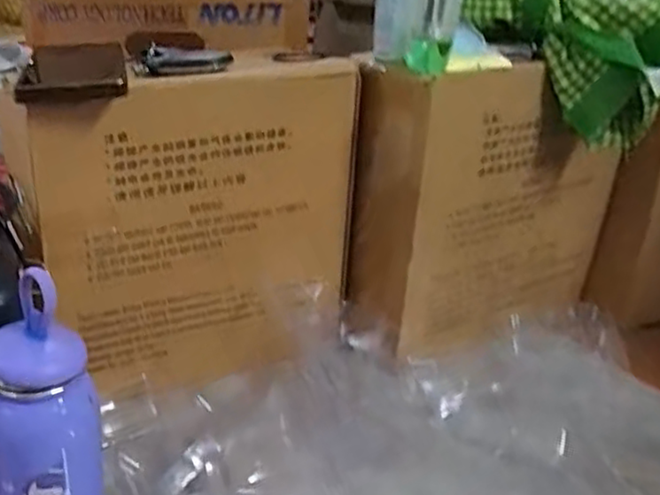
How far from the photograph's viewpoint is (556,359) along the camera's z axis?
2.279 ft

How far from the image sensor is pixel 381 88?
1.983 feet

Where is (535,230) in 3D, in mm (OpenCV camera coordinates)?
(191, -16, 730)

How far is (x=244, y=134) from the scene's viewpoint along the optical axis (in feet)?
1.865

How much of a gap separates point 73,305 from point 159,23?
0.372 meters

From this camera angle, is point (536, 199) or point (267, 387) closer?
point (267, 387)

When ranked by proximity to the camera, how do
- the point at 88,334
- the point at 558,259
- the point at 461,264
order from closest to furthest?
the point at 88,334, the point at 461,264, the point at 558,259

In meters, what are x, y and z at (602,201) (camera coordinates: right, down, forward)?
(0.273, -0.048, 0.797)

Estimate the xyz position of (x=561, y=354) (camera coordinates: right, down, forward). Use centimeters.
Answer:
(20.6, 9.9, 70.3)

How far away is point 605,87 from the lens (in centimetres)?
64.4

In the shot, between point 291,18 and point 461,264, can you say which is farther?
point 291,18

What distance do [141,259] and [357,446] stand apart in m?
0.223

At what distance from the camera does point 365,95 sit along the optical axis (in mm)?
614

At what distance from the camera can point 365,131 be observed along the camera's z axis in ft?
2.064

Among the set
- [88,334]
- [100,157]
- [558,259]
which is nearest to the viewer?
[100,157]

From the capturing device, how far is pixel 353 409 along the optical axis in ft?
1.862

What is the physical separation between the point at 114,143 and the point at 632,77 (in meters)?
0.426

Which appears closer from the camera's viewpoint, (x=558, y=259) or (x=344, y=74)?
(x=344, y=74)

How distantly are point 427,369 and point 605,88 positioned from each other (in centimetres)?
28.2

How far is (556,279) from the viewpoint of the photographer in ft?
2.567

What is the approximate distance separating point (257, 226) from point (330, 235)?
7.8 cm

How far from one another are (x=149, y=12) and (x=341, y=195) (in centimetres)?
31.2

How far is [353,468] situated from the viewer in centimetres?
52.4
